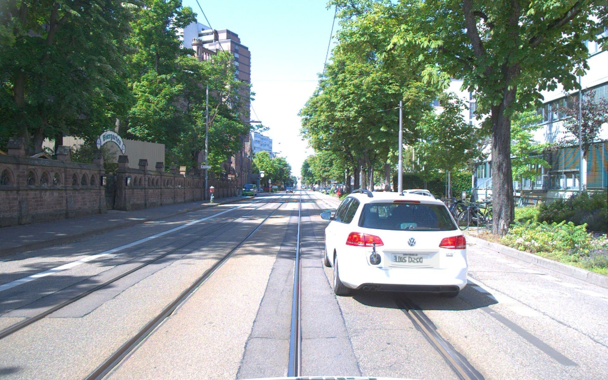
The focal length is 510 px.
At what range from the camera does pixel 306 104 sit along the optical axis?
5367cm

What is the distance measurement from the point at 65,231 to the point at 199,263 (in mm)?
9267

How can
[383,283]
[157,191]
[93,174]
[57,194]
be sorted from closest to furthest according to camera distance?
[383,283] < [57,194] < [93,174] < [157,191]

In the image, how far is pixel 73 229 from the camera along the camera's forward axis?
56.3ft

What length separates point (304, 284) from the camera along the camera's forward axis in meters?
8.21

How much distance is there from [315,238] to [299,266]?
5542 mm

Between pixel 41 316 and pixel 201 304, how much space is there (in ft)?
6.14

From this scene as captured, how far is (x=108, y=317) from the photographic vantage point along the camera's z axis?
236 inches

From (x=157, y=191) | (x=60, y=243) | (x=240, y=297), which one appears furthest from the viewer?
(x=157, y=191)

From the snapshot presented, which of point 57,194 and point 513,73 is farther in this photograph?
point 57,194

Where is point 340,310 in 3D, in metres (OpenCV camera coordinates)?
(0.39, 1.46, 6.33)

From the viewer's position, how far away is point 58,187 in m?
20.6

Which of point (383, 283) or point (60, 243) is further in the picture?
point (60, 243)

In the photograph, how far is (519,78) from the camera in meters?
14.4

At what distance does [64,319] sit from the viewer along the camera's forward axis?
603cm

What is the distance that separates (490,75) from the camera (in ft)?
57.5

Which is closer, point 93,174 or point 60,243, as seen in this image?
point 60,243

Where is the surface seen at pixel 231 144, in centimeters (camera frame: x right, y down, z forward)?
(-873, -451, 5761)

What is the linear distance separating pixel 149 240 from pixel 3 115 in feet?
46.4

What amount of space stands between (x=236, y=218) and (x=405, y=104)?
1414 cm

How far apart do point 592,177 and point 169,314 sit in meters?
29.6

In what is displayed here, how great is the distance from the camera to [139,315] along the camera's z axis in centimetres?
618

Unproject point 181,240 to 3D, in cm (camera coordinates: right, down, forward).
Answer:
(-375, 150, 1505)
